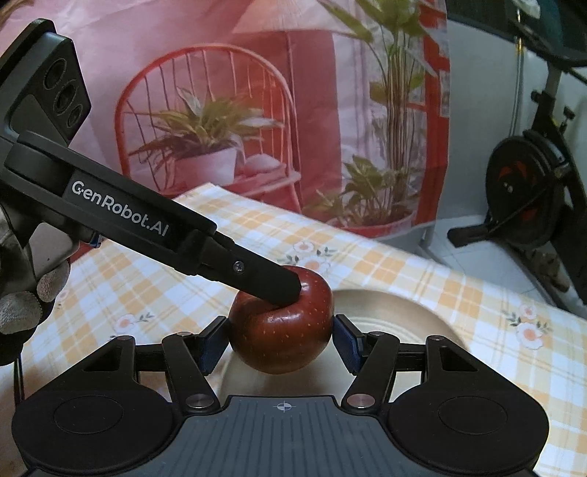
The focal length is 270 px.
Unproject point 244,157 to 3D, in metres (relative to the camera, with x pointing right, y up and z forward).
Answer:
(-0.083, 0.228, 0.601)

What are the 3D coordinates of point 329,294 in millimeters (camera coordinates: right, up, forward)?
(25, -19, 137)

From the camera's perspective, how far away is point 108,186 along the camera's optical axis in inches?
2.75

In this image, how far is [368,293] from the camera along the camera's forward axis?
0.790ft

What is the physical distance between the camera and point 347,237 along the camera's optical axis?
0.366 metres

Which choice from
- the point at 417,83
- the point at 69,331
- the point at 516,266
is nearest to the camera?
the point at 69,331

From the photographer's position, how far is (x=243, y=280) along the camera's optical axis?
4.34 inches

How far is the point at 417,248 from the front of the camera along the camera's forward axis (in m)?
0.977

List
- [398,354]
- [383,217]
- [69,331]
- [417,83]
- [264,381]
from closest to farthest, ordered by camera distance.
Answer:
[398,354]
[264,381]
[69,331]
[417,83]
[383,217]

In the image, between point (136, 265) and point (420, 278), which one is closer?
point (420, 278)

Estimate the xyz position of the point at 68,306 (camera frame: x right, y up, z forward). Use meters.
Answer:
(-0.309, -0.073, 0.308)

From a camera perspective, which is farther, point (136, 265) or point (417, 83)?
point (417, 83)

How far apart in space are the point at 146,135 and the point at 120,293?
1.232 ft

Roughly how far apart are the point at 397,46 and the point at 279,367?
76.0 centimetres

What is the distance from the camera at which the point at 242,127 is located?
1.830ft

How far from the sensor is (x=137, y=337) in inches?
10.28

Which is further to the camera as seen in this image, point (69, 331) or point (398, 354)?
point (69, 331)

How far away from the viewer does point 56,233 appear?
0.087 m

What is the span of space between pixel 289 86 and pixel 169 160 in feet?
1.037

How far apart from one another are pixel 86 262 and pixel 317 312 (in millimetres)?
446

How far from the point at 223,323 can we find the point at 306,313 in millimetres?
40

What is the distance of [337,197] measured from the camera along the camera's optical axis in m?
0.729

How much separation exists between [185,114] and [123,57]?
0.671 feet
